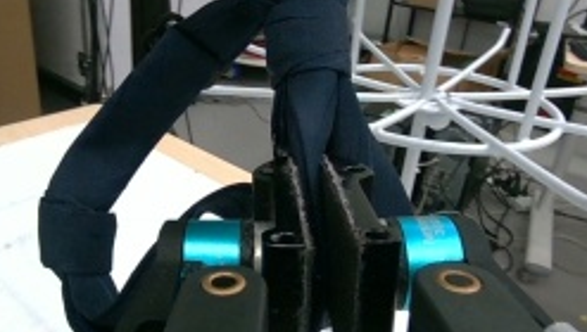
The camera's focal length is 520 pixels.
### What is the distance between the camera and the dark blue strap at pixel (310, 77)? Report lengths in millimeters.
109

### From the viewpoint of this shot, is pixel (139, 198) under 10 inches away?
nope

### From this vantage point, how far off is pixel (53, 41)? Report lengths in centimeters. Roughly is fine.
222

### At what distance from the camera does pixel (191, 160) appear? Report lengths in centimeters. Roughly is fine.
60

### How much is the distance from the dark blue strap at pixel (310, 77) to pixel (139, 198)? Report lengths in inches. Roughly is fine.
17

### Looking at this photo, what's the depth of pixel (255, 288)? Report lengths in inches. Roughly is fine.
3

